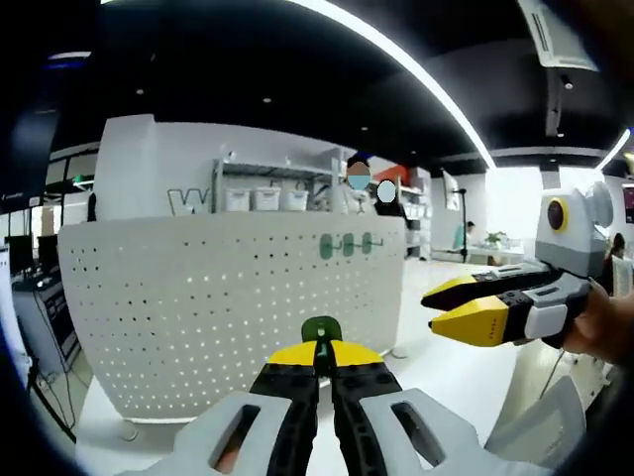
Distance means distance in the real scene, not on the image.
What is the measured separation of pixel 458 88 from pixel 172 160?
389.1cm

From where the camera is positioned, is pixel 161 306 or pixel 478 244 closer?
pixel 161 306

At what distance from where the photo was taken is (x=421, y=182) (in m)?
4.34

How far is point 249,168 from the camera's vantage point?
2294mm

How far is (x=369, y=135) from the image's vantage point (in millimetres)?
3195

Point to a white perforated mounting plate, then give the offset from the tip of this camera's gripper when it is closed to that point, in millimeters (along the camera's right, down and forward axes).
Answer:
(218, 297), offset (-146, 30, 151)

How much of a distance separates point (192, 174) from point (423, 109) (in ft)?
10.99

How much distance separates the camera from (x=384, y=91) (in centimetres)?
208.3

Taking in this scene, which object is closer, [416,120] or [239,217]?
[239,217]

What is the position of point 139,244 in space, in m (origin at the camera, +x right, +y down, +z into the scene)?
(-0.244, 0.002, 0.206)

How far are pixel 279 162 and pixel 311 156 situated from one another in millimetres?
578

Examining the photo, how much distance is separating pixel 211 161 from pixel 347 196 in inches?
74.09

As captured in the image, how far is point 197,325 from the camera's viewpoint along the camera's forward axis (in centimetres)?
25.7

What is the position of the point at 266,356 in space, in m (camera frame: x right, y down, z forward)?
(-0.093, 0.198, 0.322)

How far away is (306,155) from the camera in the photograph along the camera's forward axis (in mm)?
3148

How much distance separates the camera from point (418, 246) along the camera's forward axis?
428.4 cm

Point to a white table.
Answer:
(466,382)

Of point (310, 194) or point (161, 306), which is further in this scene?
point (310, 194)

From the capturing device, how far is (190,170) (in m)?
2.21
